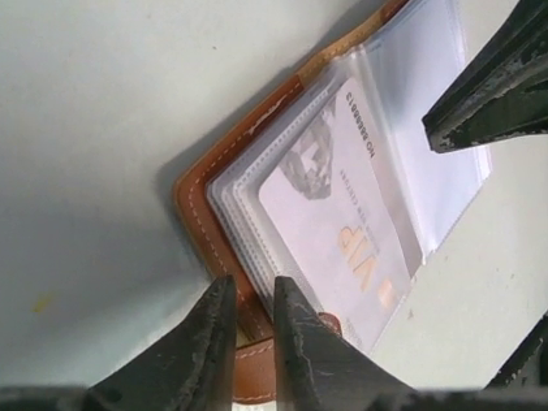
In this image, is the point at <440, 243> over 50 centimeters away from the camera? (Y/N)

N

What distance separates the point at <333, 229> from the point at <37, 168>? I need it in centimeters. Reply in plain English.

The direct distance between the point at <333, 229> and the point at <37, 168> works out to 9.2 centimeters.

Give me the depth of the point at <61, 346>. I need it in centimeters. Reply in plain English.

In camera coordinates, the point at <61, 346> has a depth of 12.7 centimeters.

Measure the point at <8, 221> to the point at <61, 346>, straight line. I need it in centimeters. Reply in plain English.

The point at <8, 221> and the point at <61, 346> sit about 3.2 centimeters from each other.

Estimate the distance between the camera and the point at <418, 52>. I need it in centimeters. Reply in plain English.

In this image, the depth of the point at <418, 52> is roughly 21.0 centimeters.

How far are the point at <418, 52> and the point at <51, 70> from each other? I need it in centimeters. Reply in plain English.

The actual distance between the point at <418, 52> and the point at <51, 70> is close to 13.9 centimeters.

